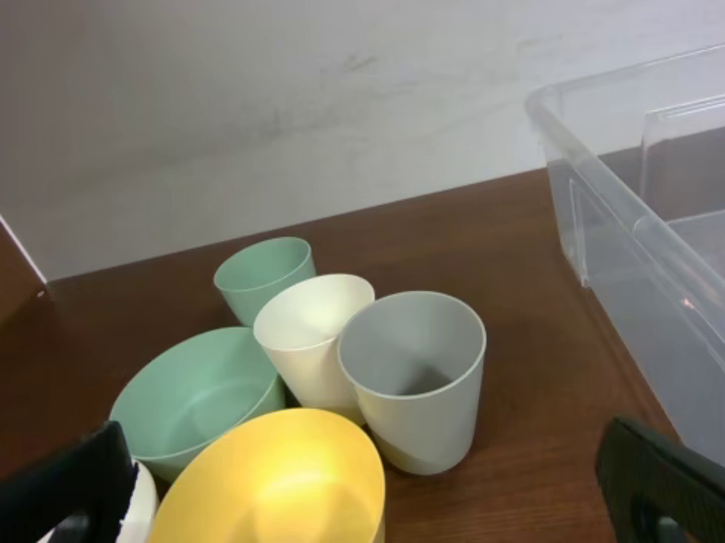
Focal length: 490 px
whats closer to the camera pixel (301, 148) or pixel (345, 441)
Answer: Pixel (345, 441).
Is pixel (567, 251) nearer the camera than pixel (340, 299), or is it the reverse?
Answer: Pixel (340, 299).
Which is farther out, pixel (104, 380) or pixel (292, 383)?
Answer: Pixel (104, 380).
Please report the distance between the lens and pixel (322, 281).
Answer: Approx. 32.9 cm.
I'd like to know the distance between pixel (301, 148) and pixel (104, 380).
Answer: Approx. 33.3 cm.
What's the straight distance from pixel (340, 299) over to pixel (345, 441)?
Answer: Approx. 9.6 cm.
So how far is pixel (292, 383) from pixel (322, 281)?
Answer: Approx. 7.2 cm.
